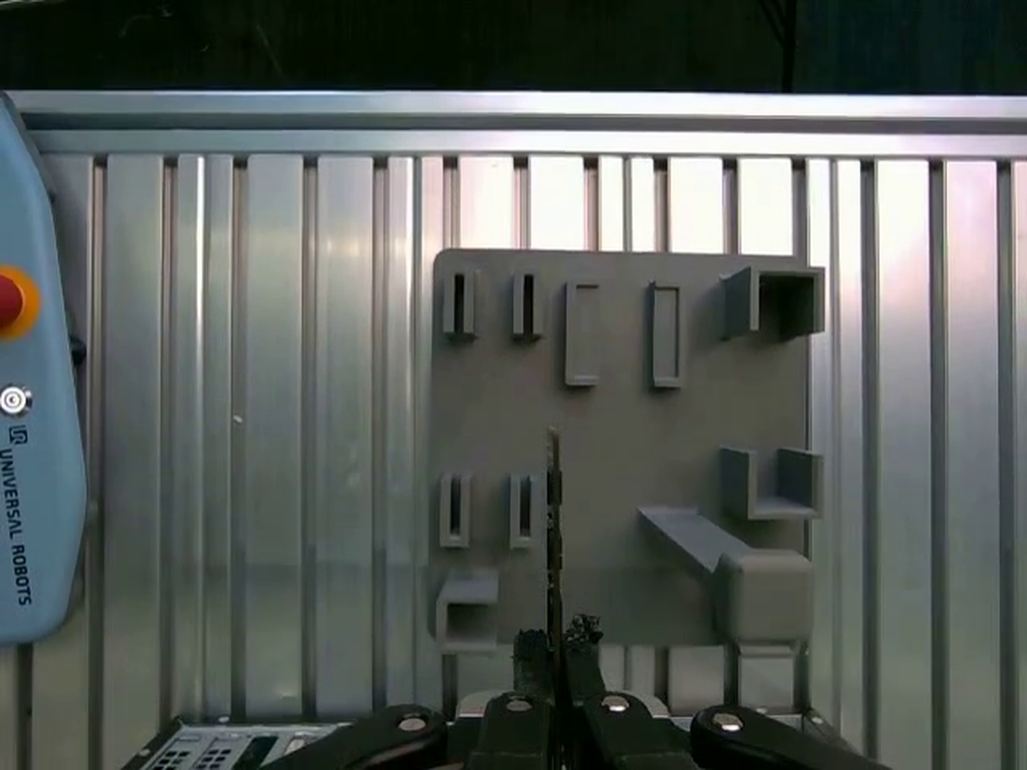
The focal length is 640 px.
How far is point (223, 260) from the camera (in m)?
0.352
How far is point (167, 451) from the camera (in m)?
0.351
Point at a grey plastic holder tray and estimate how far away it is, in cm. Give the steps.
Position in the image: (661, 360)
Endpoints: (626, 254), (626, 644)
Size in the image = 644 - 254 = 390 px
Physical size ≈ 21.5 cm
Distance from the camera = focal length × physical size / size in the image = 640 × 21.5 / 390 = 35.3 cm
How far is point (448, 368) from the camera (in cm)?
34.8
